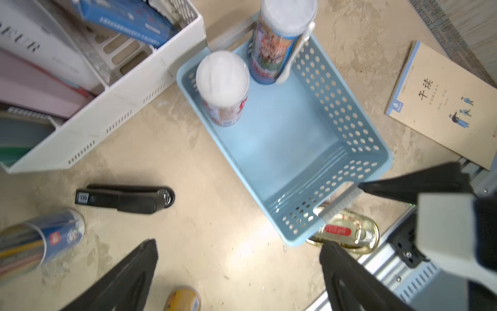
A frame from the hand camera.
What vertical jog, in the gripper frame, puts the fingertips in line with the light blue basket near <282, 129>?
3.0 cm down
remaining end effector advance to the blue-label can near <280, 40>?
18.5 cm
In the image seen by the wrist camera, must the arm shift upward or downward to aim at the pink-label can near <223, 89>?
Up
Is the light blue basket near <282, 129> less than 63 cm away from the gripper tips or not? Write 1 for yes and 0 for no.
1
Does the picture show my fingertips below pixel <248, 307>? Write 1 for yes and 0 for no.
0
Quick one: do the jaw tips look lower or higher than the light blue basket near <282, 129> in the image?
Lower
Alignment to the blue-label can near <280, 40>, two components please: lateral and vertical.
4.8 cm right and 10.5 cm up
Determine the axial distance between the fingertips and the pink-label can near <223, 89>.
15.1 cm
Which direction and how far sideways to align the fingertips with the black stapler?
17.9 cm left
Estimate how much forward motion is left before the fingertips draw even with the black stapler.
14.4 cm
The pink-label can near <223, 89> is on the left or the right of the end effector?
Left
